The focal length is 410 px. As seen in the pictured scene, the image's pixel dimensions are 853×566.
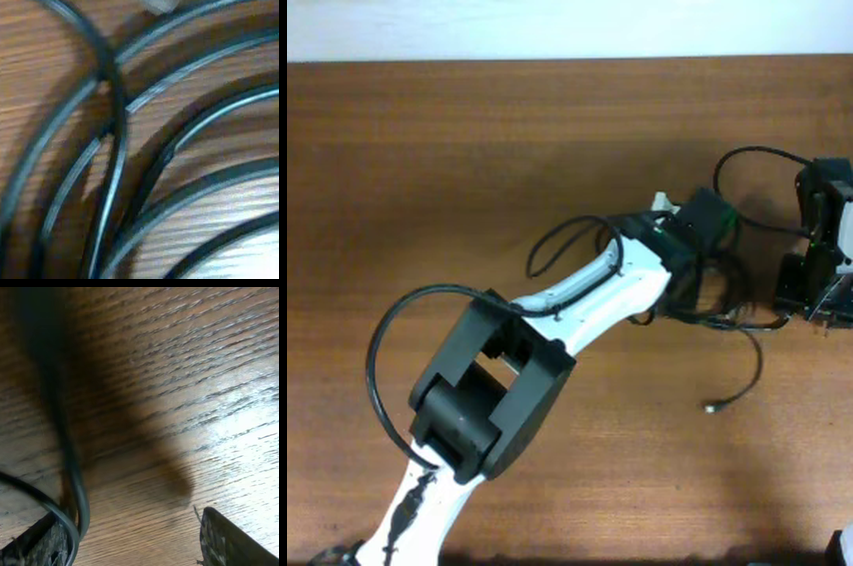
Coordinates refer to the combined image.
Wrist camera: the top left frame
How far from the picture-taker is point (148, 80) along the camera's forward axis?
0.097 meters

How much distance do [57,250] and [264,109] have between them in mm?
58

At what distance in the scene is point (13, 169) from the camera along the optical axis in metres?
0.090

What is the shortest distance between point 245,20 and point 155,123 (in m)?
0.030

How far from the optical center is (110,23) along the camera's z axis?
3.69 inches

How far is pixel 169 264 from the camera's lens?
0.101 meters

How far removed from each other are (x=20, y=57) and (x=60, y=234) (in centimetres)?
4.2

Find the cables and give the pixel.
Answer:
[119, 90]

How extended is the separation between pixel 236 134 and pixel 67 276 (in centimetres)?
5.2

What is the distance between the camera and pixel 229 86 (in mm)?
101

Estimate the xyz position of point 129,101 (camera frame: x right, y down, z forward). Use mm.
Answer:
(-3, -8, 95)

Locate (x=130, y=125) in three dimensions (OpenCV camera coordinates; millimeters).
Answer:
(-2, -3, 96)

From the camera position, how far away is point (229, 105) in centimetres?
9.8

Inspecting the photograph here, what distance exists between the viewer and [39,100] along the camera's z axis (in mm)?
91

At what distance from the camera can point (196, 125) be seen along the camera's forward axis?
97 millimetres
